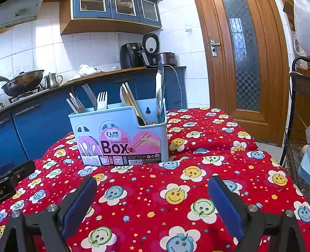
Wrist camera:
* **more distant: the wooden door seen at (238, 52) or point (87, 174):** wooden door seen at (238, 52)
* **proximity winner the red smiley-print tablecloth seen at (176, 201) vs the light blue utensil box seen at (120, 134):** red smiley-print tablecloth
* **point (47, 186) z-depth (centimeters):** 22
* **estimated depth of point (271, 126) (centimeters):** 115
